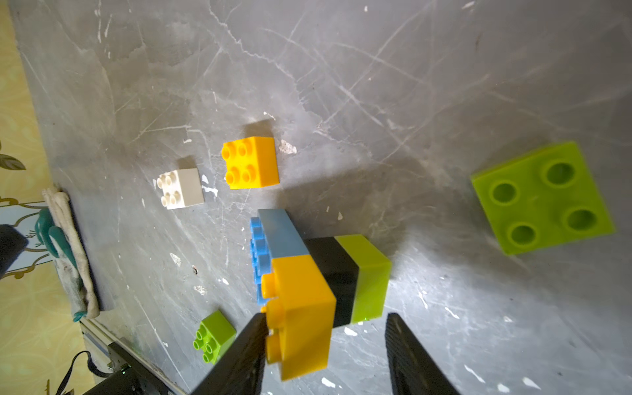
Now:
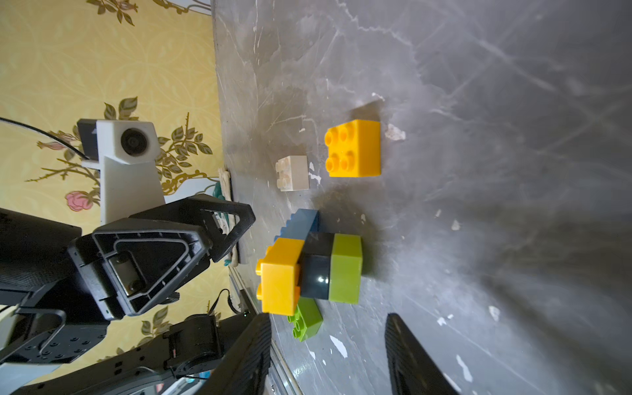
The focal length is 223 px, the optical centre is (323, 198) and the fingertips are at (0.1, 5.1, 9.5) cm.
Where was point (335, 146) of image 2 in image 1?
[233, 160]
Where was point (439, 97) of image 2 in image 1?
[318, 122]
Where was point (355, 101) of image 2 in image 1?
[247, 118]
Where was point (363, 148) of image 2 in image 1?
[262, 161]
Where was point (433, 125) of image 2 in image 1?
[316, 142]
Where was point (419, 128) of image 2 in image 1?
[306, 144]
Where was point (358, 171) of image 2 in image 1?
[260, 182]
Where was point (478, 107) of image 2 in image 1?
[344, 132]
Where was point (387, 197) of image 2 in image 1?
[287, 202]
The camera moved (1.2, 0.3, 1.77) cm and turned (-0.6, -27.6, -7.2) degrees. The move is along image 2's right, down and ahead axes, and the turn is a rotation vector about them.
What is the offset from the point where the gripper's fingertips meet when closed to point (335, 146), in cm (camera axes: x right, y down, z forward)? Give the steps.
Same point in image 1: (233, 160)
Lens distortion: small, but non-square pixels can throw off triangulation
Depth ≈ 14.9 cm
Right of the camera ≈ 0.8 cm
Down from the camera ≈ -3.2 cm
From the fingertips = (right, down, depth) - fingertips = (0.8, -3.2, 14.9) - (0.1, 5.1, 9.5) = (0.7, -8.3, 5.4) cm
If I closed now, would that point be between the fingertips? no
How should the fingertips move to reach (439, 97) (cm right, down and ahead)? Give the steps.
Same point in image 1: (318, 122)
Lens distortion: small
Without the rotation = (318, 122) rotated by (0.6, 27.6, 7.2) degrees = (445, 117)
Shift in y = 117 - 97 = 20 px
Pixels from centre = 117 - 198 = -81 px
Depth = (focal length * move down - pixels from centre * move ahead) / shift = (223 * 0.3 - (-81) * 1.77) / 20 = (66.9 - (-143.37)) / 20 = 210.27 / 20 = 10.5 cm
Right of the camera ≈ 5.4 cm
Down from the camera ≈ -4.5 cm
From the fingertips = (right, down, depth) - fingertips = (5.4, -4.5, 10.5) - (0.1, 5.1, 9.5) = (5.3, -9.6, 1.0) cm
If I closed now, would that point be between the fingertips? no
